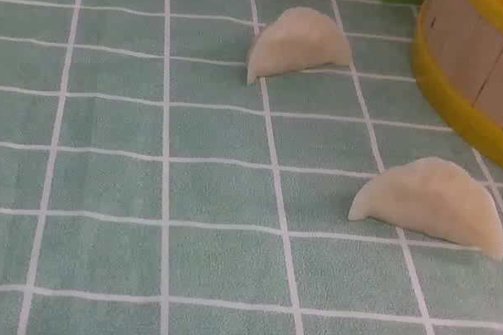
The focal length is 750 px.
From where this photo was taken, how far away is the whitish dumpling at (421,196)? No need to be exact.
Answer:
290 mm
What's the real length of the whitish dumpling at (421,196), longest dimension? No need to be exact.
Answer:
51 mm
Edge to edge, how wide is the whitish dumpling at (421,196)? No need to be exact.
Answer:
30 mm
